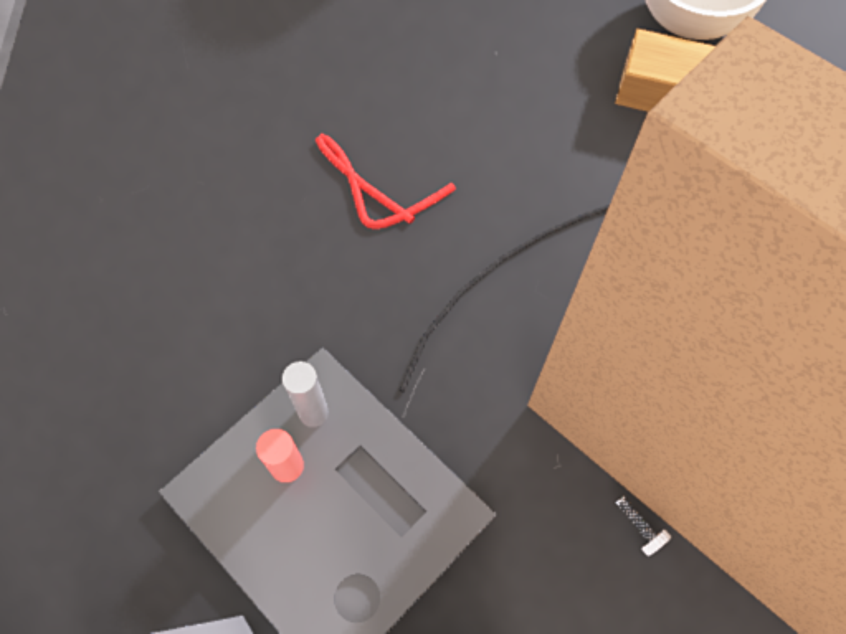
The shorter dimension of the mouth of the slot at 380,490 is 1.8 cm.
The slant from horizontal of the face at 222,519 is 0 deg.
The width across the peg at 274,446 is 1.7 cm.
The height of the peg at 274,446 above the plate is 3.5 cm.
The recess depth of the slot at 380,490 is 0.5 cm.
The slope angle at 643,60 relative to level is 0 deg.
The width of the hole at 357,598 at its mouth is 2.1 cm.
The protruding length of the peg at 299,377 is 5.2 cm.
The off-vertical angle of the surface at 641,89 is 0 deg.
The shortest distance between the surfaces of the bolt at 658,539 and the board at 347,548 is 5.9 cm.
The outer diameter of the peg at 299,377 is 1.5 cm.
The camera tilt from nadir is 25 deg.
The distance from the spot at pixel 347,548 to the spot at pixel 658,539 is 14.8 cm.
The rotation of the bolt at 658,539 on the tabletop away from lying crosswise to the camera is 53 deg.
